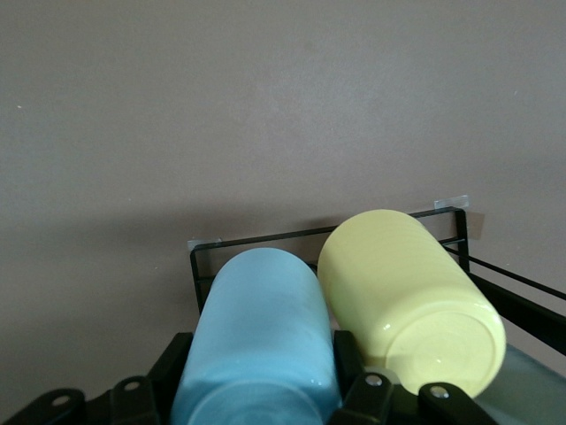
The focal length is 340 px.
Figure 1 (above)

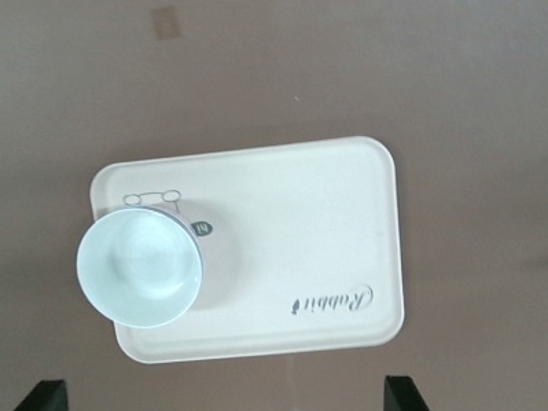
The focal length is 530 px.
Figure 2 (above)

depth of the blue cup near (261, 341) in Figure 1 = 5 inches.
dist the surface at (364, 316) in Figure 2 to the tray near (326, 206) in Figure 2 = 5 inches.
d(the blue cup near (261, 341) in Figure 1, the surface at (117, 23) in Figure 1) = 10 inches.
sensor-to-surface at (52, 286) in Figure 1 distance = 11 inches.
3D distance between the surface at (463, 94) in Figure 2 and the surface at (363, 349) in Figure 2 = 11 inches.
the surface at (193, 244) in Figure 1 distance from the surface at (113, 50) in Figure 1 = 6 inches.
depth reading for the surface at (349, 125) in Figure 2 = 21 inches.
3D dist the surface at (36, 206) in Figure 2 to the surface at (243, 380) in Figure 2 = 11 inches.
